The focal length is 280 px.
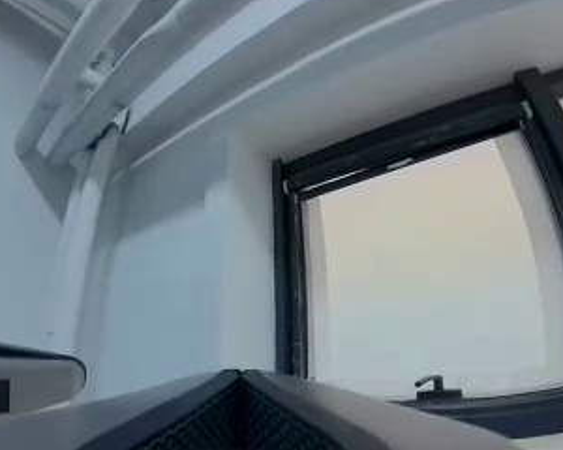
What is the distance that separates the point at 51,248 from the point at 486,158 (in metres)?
1.880

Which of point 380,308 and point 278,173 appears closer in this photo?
point 380,308

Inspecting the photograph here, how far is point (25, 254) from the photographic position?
3.534 ft

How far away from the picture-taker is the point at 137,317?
2.932 ft

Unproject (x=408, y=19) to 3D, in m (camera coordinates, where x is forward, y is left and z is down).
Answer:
(0.654, -0.351, -0.552)

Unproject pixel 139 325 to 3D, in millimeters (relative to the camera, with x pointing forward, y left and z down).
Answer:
(875, 488, 350)

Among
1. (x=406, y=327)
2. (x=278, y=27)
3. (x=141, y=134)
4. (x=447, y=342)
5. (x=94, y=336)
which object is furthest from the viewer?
(x=141, y=134)

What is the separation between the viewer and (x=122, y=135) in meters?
1.204

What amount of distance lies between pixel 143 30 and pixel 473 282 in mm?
2283

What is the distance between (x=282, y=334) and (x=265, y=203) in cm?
44.6

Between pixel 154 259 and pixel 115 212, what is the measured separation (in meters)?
0.510

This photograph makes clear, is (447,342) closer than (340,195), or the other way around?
(447,342)

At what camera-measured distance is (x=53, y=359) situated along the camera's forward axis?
0.134 m

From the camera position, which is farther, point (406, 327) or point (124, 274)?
point (124, 274)

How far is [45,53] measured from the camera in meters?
1.327

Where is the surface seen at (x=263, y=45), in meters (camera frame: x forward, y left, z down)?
(0.865, 0.049, -0.599)

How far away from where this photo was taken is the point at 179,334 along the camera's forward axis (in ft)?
2.485

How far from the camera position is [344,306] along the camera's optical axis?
2.789 ft

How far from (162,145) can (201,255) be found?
0.687 metres

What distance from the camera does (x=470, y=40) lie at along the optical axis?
596 millimetres

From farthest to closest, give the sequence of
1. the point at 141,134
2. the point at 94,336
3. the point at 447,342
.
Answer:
the point at 141,134 > the point at 94,336 > the point at 447,342

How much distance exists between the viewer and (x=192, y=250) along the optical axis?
843mm

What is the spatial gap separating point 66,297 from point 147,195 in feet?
1.722
